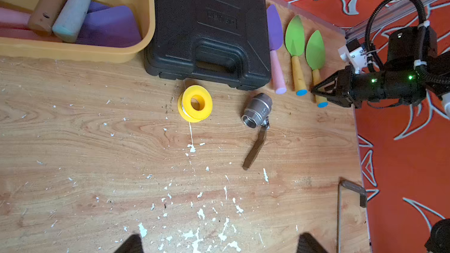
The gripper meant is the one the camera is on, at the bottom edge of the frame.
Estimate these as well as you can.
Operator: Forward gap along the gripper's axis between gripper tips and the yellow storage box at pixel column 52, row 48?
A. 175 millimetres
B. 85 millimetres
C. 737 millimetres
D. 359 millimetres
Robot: A. 175 millimetres
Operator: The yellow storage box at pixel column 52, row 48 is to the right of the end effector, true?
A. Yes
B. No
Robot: B. No
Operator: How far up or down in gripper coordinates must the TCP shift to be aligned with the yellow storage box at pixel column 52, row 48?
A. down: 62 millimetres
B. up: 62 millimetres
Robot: B. up: 62 millimetres
